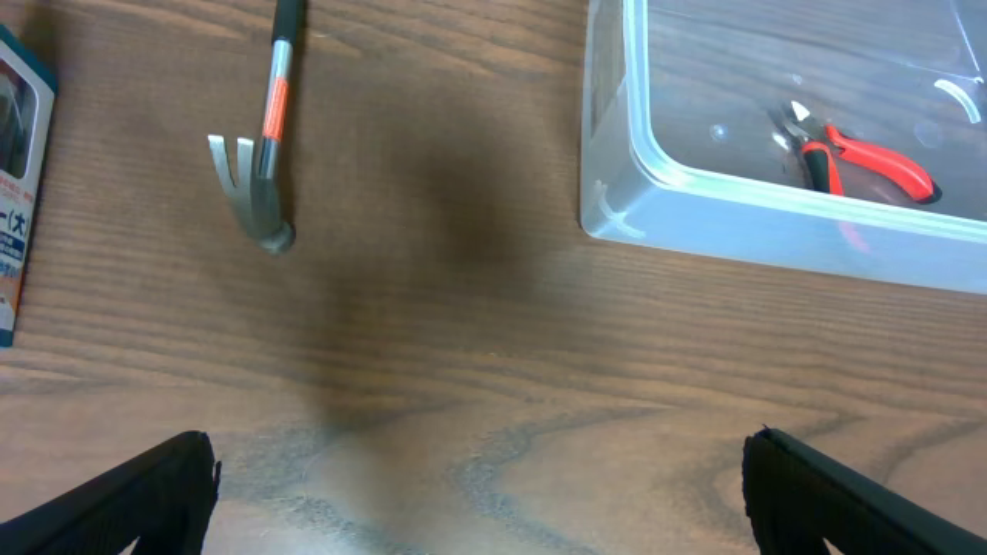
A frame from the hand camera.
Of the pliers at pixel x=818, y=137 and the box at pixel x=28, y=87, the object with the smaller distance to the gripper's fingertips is the box.
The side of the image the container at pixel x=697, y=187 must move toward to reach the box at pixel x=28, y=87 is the left.
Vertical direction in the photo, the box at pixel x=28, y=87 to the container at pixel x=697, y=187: down.
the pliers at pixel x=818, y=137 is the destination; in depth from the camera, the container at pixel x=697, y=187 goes farther
